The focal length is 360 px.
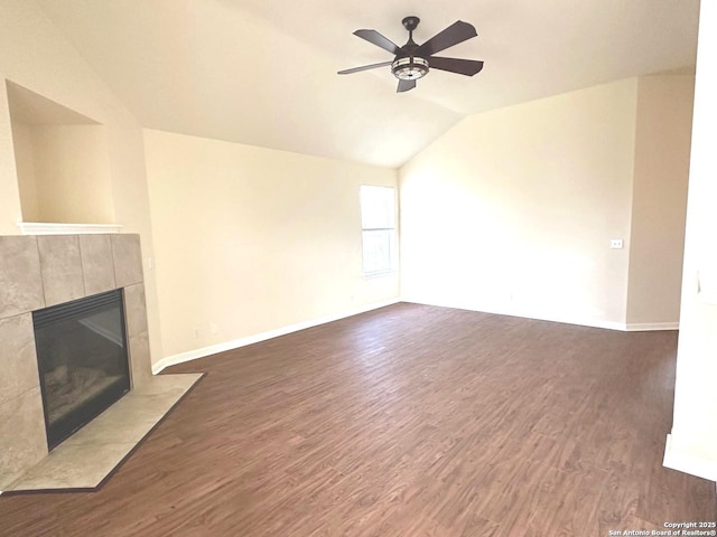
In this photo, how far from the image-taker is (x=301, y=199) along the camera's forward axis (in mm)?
5301

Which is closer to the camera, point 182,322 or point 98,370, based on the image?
point 98,370

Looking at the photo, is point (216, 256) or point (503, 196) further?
point (503, 196)

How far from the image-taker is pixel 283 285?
513 cm

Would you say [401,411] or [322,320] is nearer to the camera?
[401,411]

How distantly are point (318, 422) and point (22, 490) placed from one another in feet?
5.73

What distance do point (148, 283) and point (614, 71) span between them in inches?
226

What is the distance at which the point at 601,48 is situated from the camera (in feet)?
12.1

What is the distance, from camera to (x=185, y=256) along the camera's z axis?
412cm

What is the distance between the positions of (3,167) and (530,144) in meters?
5.73

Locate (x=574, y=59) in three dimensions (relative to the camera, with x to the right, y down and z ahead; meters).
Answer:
(2.33, -2.26, 3.93)

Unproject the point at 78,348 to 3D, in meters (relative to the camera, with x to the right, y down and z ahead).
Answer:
(-2.16, 0.62, 2.82)

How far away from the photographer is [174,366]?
13.1 feet

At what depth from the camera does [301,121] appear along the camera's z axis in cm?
450

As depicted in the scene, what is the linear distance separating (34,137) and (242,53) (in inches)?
74.6

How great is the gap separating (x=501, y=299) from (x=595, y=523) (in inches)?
173

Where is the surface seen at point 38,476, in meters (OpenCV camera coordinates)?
(-1.92, 1.25, 2.19)

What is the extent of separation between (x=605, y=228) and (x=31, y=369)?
604 centimetres

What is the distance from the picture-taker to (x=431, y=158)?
6410 mm

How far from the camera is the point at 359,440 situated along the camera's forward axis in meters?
2.50

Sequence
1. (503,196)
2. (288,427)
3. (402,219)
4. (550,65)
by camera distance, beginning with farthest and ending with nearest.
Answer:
1. (402,219)
2. (503,196)
3. (550,65)
4. (288,427)

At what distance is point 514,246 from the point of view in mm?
5660

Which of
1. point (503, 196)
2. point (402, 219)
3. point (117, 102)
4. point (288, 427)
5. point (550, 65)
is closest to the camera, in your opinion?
point (288, 427)
